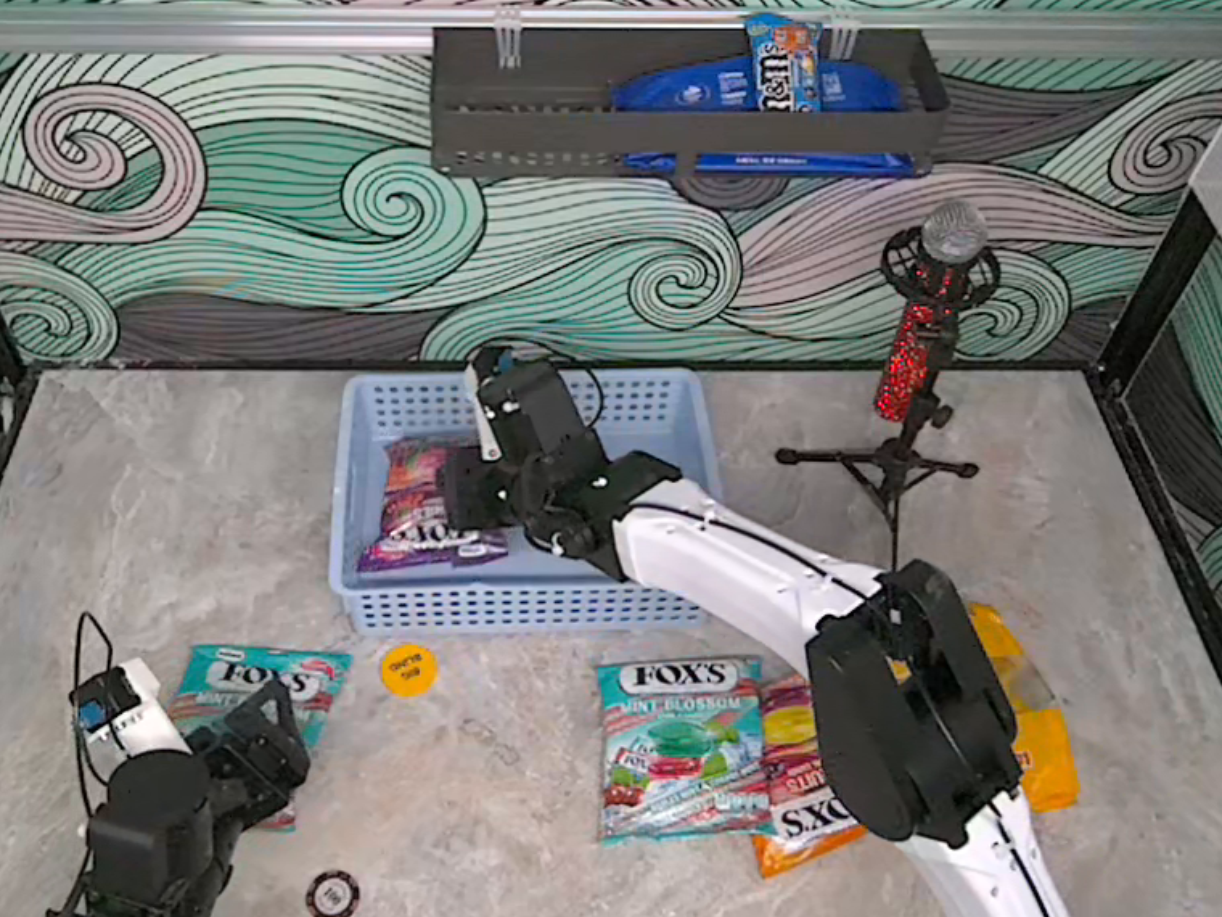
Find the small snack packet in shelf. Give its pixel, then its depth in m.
(787, 50), 0.928 m
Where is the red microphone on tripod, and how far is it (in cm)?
(934, 271), 97.7 cm
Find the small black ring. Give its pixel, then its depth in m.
(332, 896), 0.875 m
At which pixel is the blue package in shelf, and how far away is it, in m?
(709, 84), 0.944 m
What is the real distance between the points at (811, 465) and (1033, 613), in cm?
23.8
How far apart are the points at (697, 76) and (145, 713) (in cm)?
64.1
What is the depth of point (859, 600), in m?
0.630
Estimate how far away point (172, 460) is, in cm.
116.2
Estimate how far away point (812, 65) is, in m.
0.926
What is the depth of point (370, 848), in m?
0.909
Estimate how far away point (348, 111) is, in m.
1.060
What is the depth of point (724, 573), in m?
0.687
